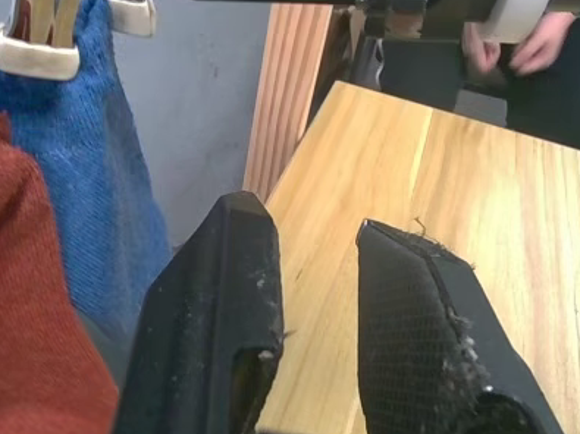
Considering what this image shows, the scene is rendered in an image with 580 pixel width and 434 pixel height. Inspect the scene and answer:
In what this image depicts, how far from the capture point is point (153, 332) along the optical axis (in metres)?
0.07

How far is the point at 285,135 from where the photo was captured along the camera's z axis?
515mm

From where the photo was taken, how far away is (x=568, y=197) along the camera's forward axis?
18.25 inches

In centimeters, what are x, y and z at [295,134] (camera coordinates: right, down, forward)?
(0.5, -7.2, 49.7)

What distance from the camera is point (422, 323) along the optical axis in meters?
0.07

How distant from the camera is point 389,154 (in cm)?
47.9

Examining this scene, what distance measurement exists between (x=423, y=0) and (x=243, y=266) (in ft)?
0.29

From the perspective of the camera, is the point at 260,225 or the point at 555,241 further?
the point at 555,241

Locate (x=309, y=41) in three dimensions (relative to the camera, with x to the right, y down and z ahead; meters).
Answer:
(0.014, -0.133, 0.433)

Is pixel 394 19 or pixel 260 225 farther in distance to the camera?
pixel 394 19

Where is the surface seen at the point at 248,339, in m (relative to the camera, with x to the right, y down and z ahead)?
(-0.005, 0.014, 0.065)

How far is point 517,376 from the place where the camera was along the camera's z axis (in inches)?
2.63

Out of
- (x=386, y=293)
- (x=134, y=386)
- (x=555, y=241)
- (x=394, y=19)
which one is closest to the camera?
(x=134, y=386)

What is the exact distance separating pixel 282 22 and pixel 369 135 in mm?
125

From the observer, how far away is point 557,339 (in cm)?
35.1

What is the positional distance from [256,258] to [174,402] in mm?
22

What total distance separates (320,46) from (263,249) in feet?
1.26

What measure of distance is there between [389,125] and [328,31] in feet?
0.38

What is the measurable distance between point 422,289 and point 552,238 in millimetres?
387

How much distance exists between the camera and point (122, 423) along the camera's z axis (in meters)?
0.06

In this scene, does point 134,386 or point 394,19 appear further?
point 394,19

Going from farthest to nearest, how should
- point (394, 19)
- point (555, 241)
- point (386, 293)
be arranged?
point (555, 241) > point (394, 19) > point (386, 293)

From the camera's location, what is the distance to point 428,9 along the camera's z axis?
5.52 inches
